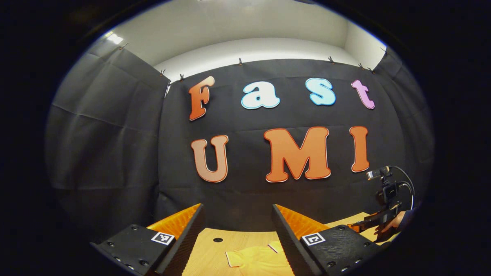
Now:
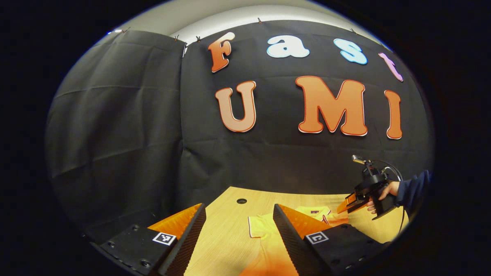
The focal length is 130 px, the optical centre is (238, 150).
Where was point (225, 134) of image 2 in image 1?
[200, 182]
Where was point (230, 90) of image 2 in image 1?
[204, 141]
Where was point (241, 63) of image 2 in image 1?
[217, 113]
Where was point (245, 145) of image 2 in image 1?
[218, 193]
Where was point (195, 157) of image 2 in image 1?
[170, 201]
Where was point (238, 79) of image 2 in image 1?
[213, 131]
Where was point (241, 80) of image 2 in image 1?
[215, 132]
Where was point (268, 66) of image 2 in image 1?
[241, 118]
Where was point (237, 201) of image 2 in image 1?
[214, 239]
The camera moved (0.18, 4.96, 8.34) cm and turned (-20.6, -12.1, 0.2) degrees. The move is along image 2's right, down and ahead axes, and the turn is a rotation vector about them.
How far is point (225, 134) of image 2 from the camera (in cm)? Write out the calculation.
Same point in image 1: (200, 182)
Lens distortion: too large to triangulate
Depth ≈ 80.0 cm
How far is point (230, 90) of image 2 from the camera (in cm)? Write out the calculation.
Same point in image 1: (204, 141)
Lens distortion: too large to triangulate
Depth ≈ 70.3 cm
